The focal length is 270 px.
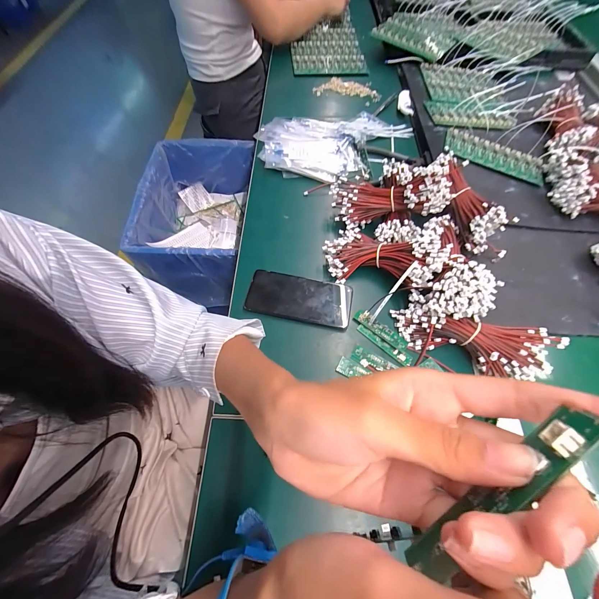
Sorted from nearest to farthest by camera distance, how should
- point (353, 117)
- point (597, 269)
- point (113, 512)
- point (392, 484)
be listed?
1. point (392, 484)
2. point (113, 512)
3. point (597, 269)
4. point (353, 117)

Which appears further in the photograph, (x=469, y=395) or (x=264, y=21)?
(x=264, y=21)

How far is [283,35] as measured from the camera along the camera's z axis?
807mm

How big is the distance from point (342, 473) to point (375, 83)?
33.67 inches

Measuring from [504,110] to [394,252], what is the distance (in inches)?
18.98

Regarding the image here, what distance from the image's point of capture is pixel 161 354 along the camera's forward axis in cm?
26.3

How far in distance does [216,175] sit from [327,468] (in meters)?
0.903

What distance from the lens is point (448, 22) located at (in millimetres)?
780

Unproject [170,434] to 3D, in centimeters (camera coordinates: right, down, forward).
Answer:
(-21.7, 22.6, 45.3)

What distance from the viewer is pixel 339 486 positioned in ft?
0.401

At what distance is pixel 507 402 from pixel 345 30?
1044 mm

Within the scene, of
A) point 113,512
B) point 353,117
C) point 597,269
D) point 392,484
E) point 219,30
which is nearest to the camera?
point 392,484

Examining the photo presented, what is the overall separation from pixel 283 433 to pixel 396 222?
1.234 ft

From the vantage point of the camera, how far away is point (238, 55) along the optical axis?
2.542 ft

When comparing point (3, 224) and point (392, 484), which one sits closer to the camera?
point (392, 484)

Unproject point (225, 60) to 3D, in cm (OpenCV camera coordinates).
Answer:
(-21.1, -68.1, 76.9)

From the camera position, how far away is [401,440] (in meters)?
0.105

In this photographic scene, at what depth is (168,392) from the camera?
1.535 feet

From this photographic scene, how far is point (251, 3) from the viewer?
0.696 metres

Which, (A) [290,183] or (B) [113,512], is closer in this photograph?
(B) [113,512]

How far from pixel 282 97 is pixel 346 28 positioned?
334mm

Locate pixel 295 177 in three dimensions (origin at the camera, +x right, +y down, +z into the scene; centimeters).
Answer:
(-0.9, -23.5, 51.8)

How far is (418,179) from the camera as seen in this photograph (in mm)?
394
